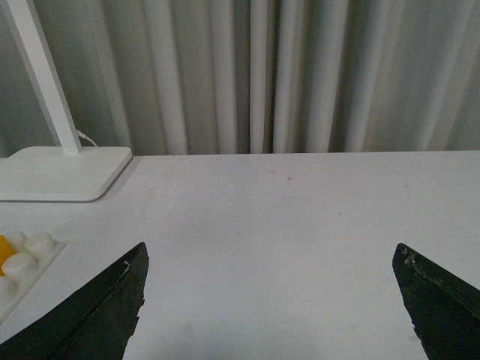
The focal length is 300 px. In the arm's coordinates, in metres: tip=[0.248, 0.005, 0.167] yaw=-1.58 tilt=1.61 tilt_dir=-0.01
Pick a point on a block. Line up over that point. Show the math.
Block: at (4, 245)
Where the gripper would land: below the picture
Error right in the picture ~ -0.268 m
Error up in the picture ~ 0.172 m
Picture right, in the arm's axes = (cos(yaw), sin(yaw)) = (cos(-1.58), sin(-1.58)) = (-0.009, -1.000)
Picture up, in the arm's axes = (-sin(yaw), cos(yaw)) = (1.000, -0.009)
Move = error right * picture right + error up * picture up = -0.268 * (-0.009, -1.000) + 0.172 * (1.000, -0.009) = (0.174, 0.266) m
Target = tip + move = (0.248, 0.005) + (0.174, 0.266) = (0.422, 0.271) m
Length of the move = sqrt(0.174**2 + 0.266**2) = 0.318 m
Lined up to begin with (within 0.02 m)? 0.318 >= 0.02, so no
